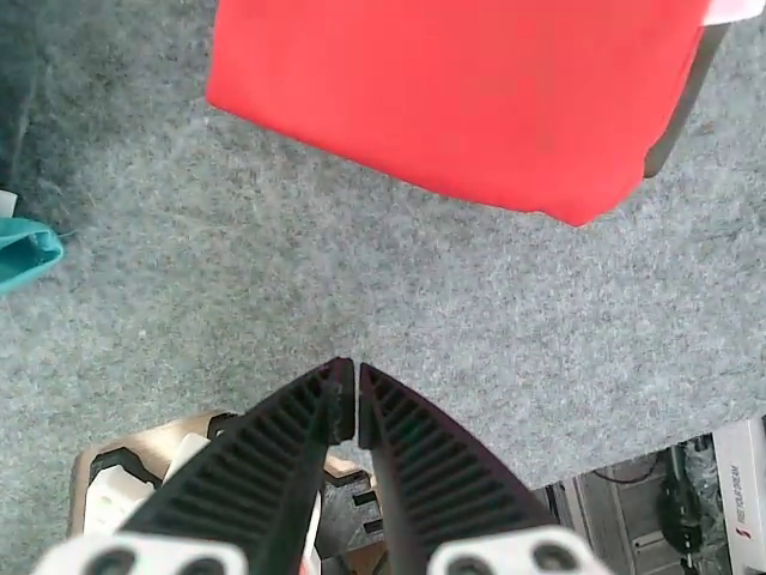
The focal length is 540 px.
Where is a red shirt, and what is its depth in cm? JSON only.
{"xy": [455, 83], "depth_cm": 17.1}
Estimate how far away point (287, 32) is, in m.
0.168
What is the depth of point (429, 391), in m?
0.254
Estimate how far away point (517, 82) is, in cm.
17.0
